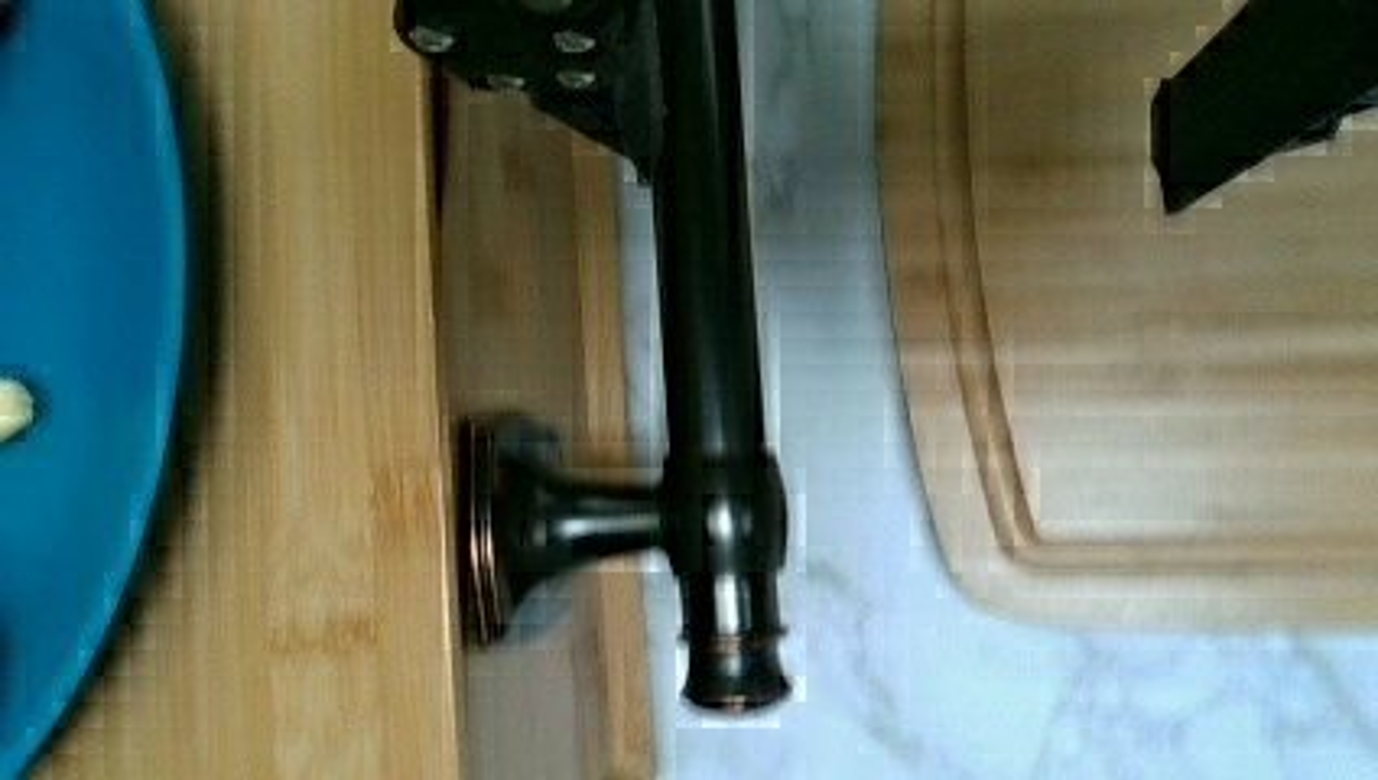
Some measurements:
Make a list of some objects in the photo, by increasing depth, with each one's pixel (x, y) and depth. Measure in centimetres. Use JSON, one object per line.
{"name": "small cream-colored object", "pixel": [17, 407], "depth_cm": 19.0}
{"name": "blue plate", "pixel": [92, 255], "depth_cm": 19.1}
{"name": "wooden cutting board", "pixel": [1122, 411], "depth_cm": 26.4}

